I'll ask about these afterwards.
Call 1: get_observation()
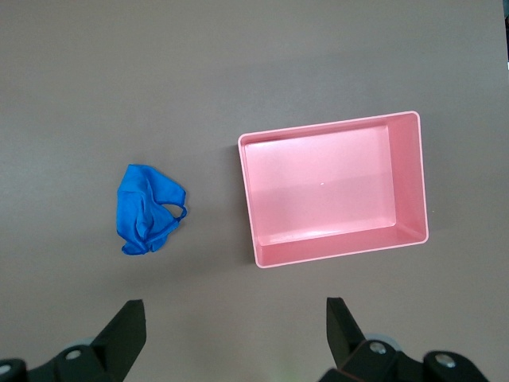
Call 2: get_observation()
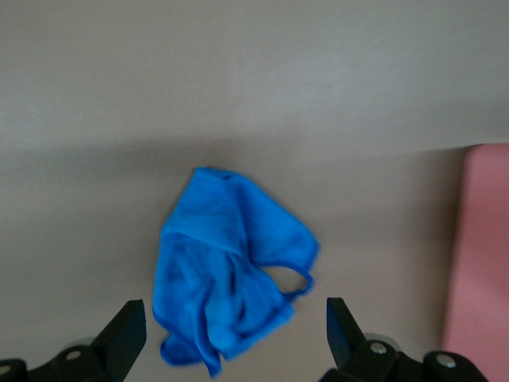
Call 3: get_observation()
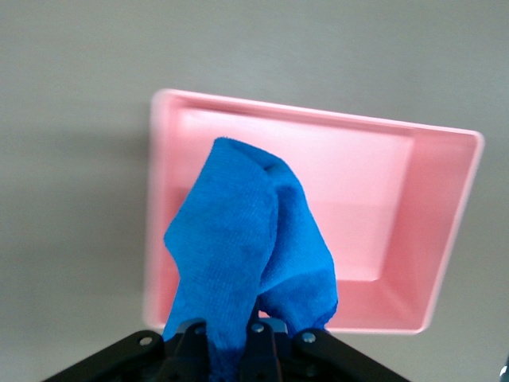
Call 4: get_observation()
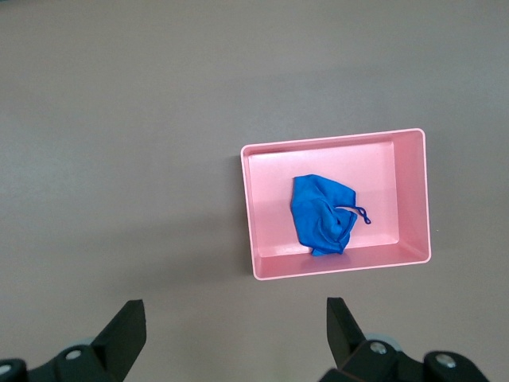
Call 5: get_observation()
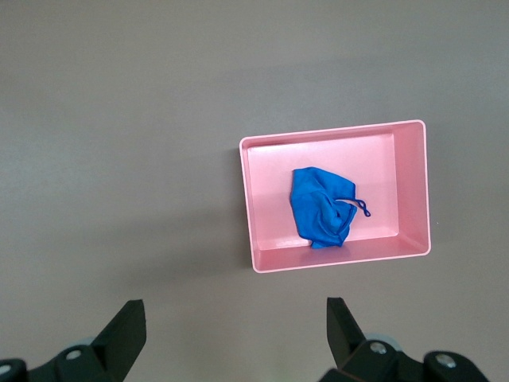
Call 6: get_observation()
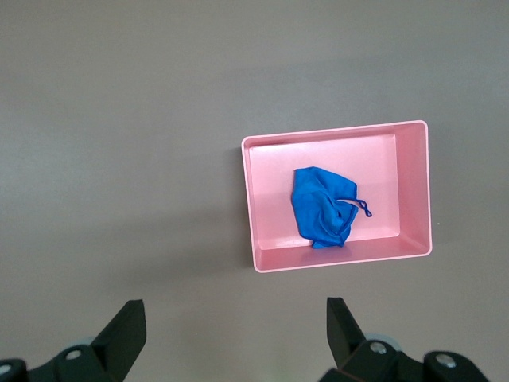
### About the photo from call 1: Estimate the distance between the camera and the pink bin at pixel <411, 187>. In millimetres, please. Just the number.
587

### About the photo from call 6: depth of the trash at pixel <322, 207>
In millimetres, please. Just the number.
598

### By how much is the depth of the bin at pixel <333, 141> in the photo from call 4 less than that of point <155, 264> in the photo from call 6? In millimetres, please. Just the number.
89

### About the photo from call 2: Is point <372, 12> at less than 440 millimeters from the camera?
Yes.

